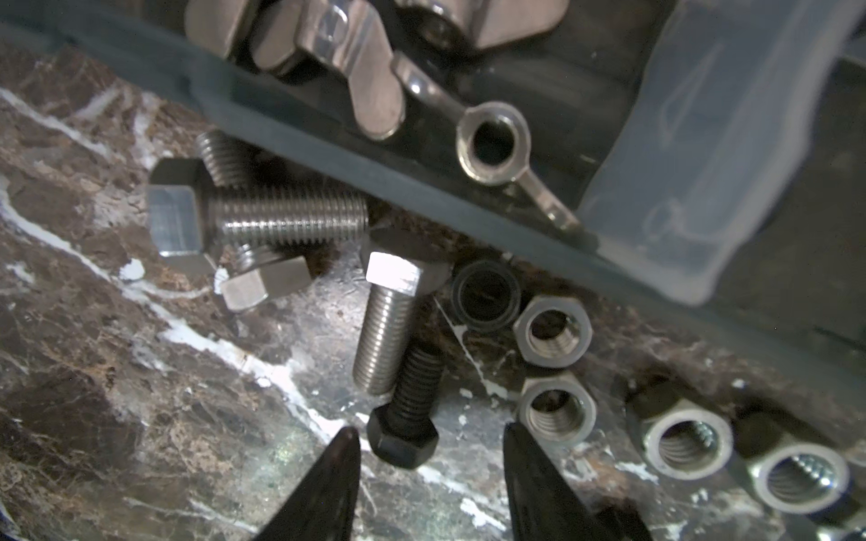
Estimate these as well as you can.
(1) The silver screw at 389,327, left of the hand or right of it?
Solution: Easy: left.
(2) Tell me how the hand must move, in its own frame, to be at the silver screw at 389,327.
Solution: Move 12 millimeters left, 31 millimeters up and 13 millimeters forward.
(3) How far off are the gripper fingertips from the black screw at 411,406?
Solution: I estimate 11 millimeters.
